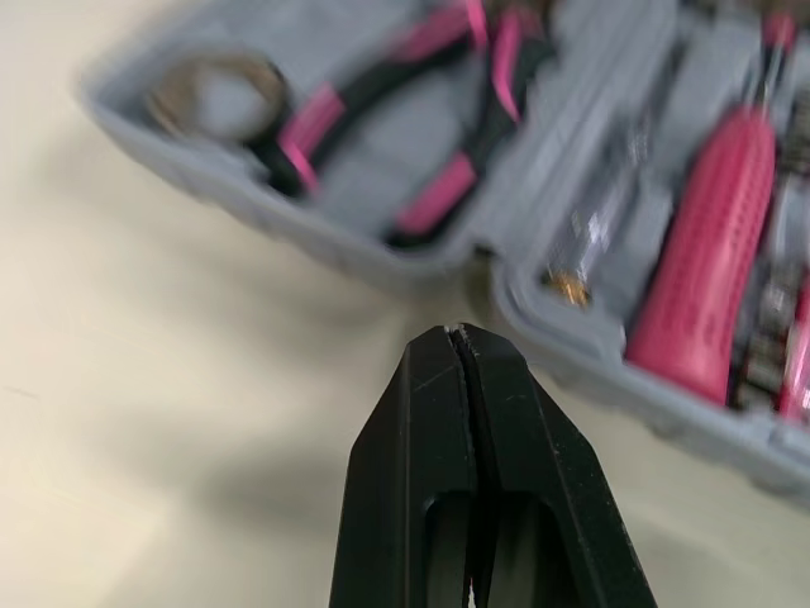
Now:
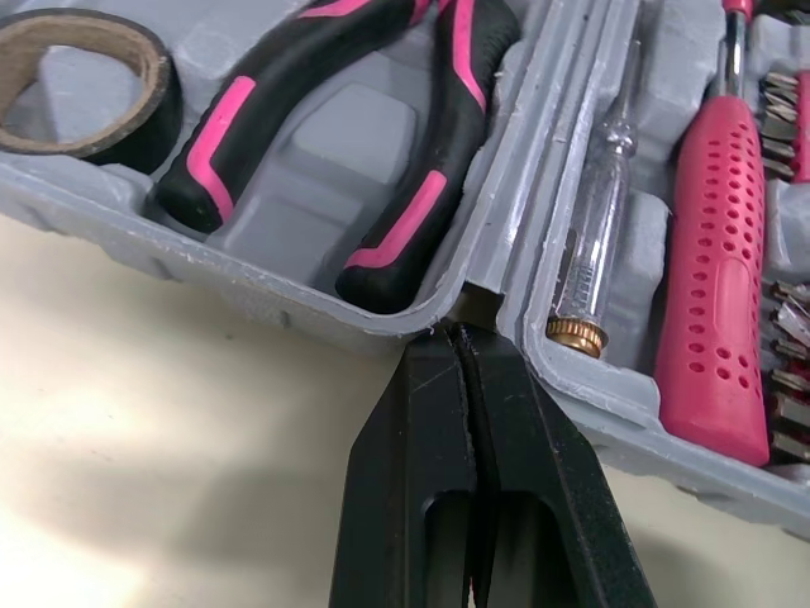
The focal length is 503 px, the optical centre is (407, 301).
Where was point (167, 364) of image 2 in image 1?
[261, 288]
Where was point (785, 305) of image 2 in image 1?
[772, 283]
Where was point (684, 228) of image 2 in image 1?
[684, 217]
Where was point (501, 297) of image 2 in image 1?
[502, 253]
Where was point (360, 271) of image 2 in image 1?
[398, 229]
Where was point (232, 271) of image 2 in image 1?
[308, 222]
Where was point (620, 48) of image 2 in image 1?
[648, 70]
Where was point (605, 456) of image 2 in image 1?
[581, 388]
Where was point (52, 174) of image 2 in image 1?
[204, 156]
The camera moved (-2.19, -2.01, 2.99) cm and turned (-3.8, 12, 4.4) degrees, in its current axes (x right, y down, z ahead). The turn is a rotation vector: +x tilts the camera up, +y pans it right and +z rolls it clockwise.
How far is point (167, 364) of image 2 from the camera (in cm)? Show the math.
Same point in image 1: (261, 288)
Lens distortion: small
Without the rotation = (261, 288) rotated by (3.8, -12, -4.4) degrees = (135, 268)
Parallax in y = 268 − 364 = -96 px
Pixels from centre = 268 − 301 = -33 px
Depth = (focal length × move down − pixels from centre × move ahead) / parallax = (503 × (-2.01) − (-33) × 2.99) / (-96) = (-1011.03 − (-98.67)) / (-96) = -912.36 / (-96) = 9.5 cm
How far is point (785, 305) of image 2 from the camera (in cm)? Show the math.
Same point in image 1: (772, 283)
Lens distortion: small
Without the rotation = (772, 283) rotated by (3.8, -12, -4.4) degrees = (629, 232)
Parallax in x = 629 − 785 = -156 px
Pixels from centre = 629 − 407 = 222 px
Depth = (focal length × move right − pixels from centre × move ahead) / parallax = (503 × (-2.19) − 222 × 2.99) / (-156) = (-1101.57 − 663.78) / (-156) = -1765.35 / (-156) = 11.3 cm
